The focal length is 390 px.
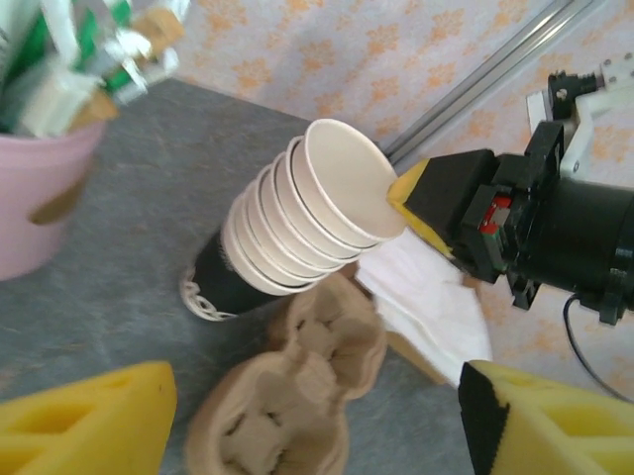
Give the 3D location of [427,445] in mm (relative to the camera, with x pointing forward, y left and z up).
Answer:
(443, -132, -238)

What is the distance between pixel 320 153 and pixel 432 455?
0.373 metres

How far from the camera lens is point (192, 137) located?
457 mm

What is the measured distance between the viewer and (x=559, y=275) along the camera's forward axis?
0.613ft

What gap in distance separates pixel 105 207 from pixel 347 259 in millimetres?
235

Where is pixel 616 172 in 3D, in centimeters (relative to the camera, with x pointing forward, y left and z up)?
(51.1, -40.3, 8.7)

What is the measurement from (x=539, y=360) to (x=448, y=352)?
23.8cm

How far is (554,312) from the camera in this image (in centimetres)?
55.6

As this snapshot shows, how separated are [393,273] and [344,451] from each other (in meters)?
0.266

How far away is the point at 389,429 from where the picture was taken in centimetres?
42.2

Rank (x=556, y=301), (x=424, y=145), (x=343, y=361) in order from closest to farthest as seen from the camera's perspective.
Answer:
(x=343, y=361)
(x=556, y=301)
(x=424, y=145)

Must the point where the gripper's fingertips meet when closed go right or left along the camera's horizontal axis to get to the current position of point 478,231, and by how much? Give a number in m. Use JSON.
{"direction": "right", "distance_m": 0.076}

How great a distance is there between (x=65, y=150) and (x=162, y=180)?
0.207 m

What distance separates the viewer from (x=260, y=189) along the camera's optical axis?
253mm

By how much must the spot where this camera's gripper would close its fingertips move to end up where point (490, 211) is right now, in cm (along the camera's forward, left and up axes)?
(8.8, -8.2, 4.7)

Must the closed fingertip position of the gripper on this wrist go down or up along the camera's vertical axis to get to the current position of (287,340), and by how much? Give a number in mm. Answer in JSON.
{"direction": "down", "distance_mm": 48}

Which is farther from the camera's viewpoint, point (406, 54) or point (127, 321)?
point (406, 54)

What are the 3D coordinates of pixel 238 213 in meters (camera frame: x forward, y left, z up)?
(0.269, 0.051, 0.017)

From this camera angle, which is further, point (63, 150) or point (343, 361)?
point (343, 361)

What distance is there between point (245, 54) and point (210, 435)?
44.7 cm

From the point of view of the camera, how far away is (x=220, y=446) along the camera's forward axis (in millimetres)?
276

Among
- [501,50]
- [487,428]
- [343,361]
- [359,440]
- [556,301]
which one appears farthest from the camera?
[501,50]

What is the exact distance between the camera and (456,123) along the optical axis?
691mm

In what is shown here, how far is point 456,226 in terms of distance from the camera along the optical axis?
211 millimetres

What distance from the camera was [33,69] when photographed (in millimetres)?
201

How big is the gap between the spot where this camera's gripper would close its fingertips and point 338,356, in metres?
0.294

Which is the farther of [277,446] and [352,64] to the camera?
[352,64]
